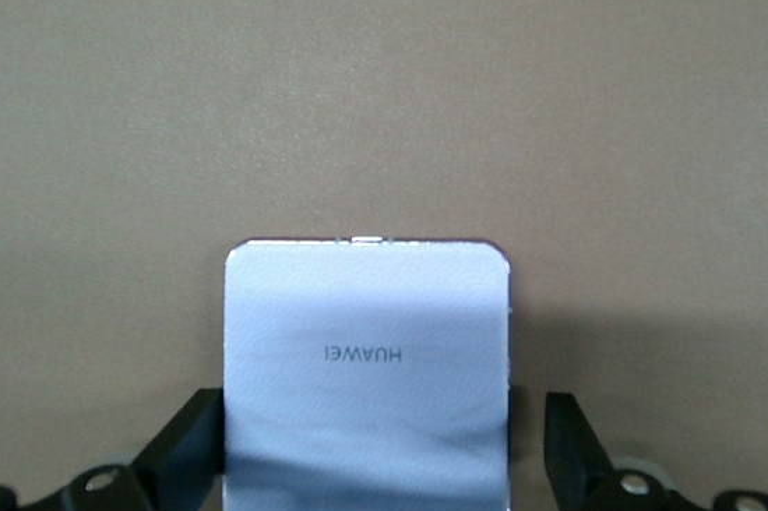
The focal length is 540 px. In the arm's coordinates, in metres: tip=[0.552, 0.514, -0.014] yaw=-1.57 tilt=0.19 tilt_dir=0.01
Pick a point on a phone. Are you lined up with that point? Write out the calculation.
Phone: at (369, 360)
Going straight down, the gripper lands at: (391, 405)
Error right in the picture ≈ -0.004 m
Error up in the picture ≈ 0.018 m
Picture right, in the arm's axes = (cos(yaw), sin(yaw)) = (cos(-1.57), sin(-1.57)) = (0.001, -1.000)
Picture up, in the arm's axes = (-sin(yaw), cos(yaw)) = (1.000, 0.001)
Move = error right × picture right + error up × picture up = -0.004 × (0.001, -1.000) + 0.018 × (1.000, 0.001) = (0.018, 0.004) m
Target = tip + move = (0.552, 0.514) + (0.018, 0.004) = (0.570, 0.518) m
Distance to move = √(0.018² + 0.004²) = 0.018 m
Lined up (within 0.02 m)? 0.018 < 0.02, so yes
